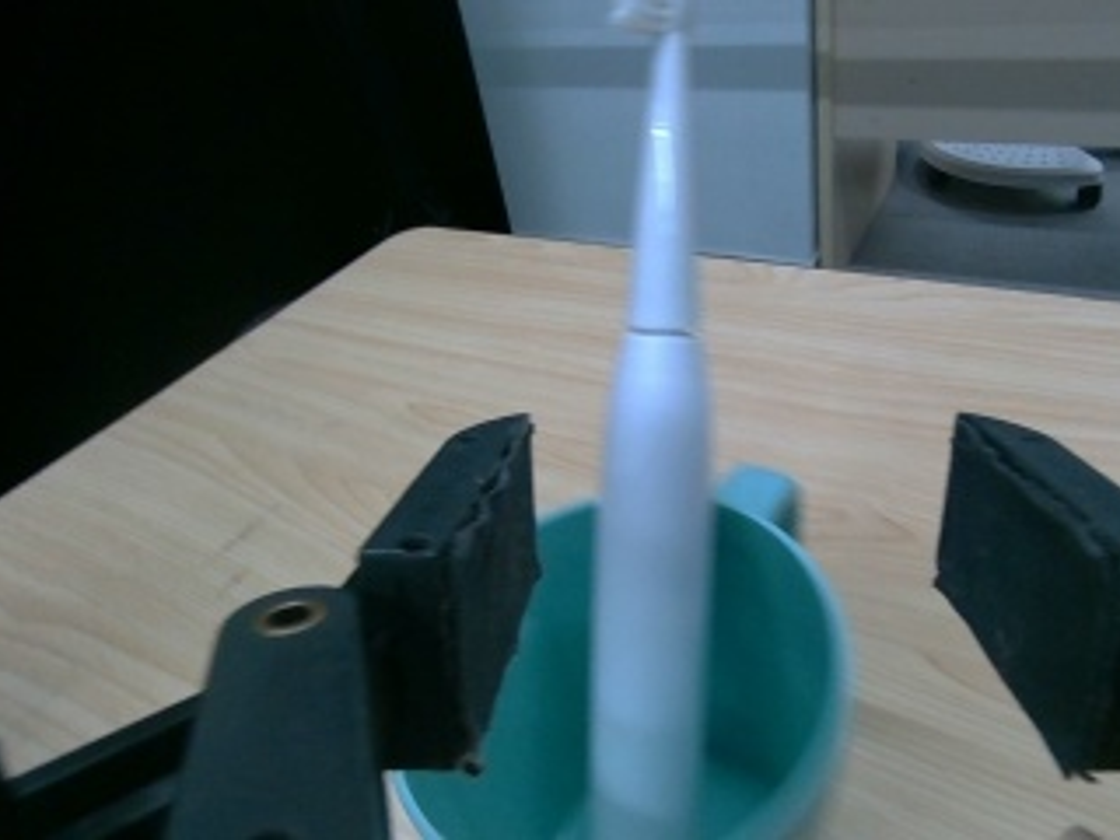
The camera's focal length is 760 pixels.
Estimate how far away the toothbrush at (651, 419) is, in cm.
15.5
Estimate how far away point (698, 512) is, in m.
0.15
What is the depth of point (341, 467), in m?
0.36
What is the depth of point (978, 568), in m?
0.09
